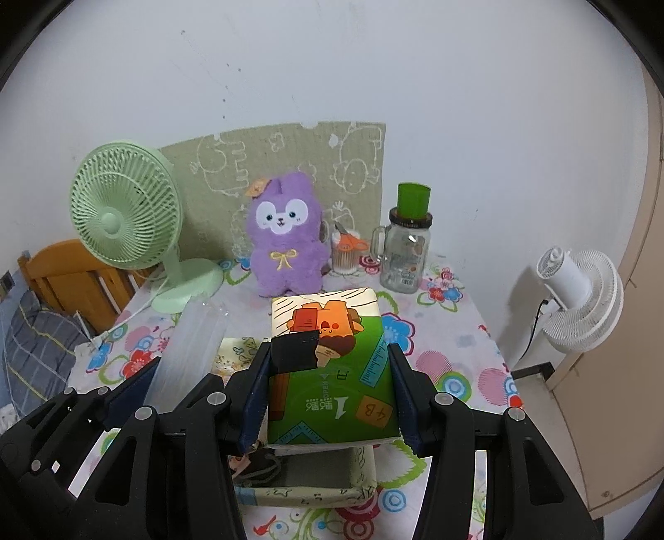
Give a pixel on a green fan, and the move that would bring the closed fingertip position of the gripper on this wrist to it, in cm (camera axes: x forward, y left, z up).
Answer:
[124,220], offset (13.4, 29.0, 12.6)

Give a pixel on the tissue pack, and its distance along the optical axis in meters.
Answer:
(328,369), 0.099 meters

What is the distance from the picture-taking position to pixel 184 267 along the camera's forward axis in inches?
19.52

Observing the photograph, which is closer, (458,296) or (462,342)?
(462,342)

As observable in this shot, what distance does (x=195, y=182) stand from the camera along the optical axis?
1.501ft

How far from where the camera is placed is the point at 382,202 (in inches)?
19.58

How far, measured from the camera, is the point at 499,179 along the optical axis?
44.9cm

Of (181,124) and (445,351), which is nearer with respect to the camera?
(445,351)

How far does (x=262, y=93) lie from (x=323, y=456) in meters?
0.559

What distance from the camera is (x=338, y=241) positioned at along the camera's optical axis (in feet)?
1.539

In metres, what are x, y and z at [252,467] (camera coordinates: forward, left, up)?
(0.181, 0.071, -0.166)

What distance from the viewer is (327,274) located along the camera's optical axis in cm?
50.4

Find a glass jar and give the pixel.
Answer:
(404, 248)

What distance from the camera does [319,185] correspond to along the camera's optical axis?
1.560 ft

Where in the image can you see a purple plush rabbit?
[284, 236]

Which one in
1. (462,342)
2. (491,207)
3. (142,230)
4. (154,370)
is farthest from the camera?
(491,207)

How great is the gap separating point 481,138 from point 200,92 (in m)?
0.572

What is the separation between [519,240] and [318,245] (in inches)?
20.92

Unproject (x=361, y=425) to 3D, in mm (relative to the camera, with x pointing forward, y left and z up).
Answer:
(84, -11, -52)

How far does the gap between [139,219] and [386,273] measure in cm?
41.1

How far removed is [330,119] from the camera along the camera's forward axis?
1.304ft
